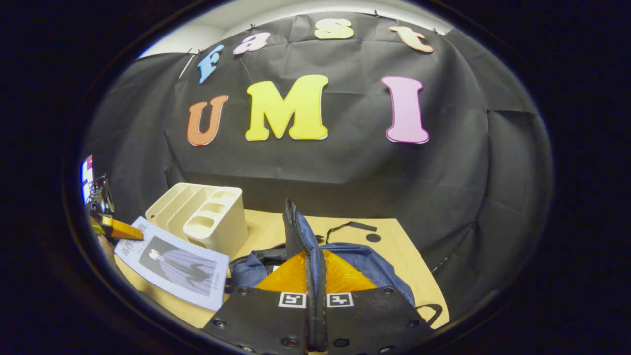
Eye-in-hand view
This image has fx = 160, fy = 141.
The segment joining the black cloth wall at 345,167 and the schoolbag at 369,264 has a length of 376 mm.
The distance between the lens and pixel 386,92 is 436 mm.
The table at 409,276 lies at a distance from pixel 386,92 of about 682 mm.
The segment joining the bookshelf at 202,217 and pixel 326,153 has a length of 473 mm.
